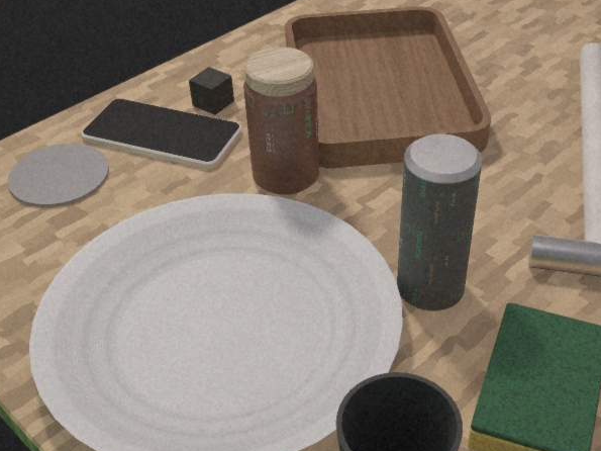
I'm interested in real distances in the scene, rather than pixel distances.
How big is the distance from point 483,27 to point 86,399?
2.068 ft

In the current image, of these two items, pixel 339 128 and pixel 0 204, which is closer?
pixel 0 204

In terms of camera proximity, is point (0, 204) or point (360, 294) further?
point (0, 204)

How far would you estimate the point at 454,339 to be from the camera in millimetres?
608

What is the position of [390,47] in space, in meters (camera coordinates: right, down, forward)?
(0.100, -0.199, 0.920)

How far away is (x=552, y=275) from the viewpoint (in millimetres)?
653

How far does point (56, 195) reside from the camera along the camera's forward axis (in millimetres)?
745

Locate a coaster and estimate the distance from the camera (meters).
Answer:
(58, 175), 0.766 meters

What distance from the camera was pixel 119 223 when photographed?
0.685 meters

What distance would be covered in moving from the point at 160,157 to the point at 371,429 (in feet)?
1.318

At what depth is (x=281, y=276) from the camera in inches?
25.93

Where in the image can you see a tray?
(387, 83)

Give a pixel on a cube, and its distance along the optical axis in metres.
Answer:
(211, 90), 0.818 metres

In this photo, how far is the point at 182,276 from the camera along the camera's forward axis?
2.176 feet

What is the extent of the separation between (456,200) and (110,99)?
44.8cm

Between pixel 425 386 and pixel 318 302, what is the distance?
20.2 centimetres

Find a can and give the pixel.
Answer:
[436,220]

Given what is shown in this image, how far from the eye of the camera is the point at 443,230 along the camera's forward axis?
0.568 m

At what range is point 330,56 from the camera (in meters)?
0.909

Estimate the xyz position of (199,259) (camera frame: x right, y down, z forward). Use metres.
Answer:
(-0.082, 0.028, 0.677)
